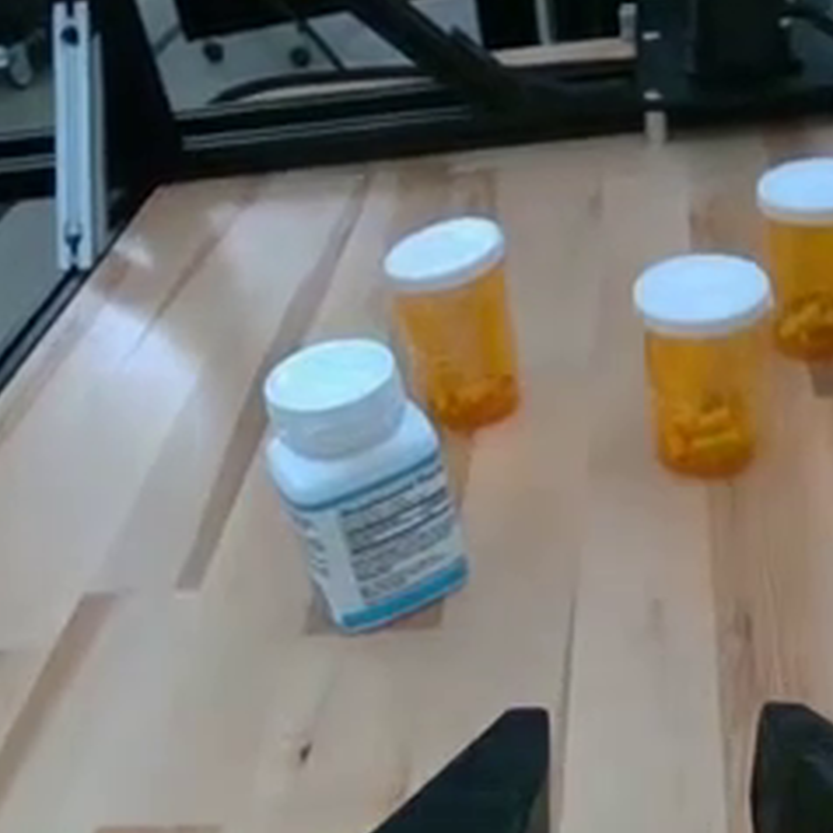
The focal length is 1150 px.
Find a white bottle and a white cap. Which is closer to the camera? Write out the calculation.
White bottle: pixel (358, 467), depth ~ 33.3 cm
White cap: pixel (698, 292), depth ~ 37.4 cm
Compare the depths: 33.3 < 37.4
Closer: white bottle
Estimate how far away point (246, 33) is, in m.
0.90
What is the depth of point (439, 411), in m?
0.45
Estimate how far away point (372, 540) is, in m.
0.35
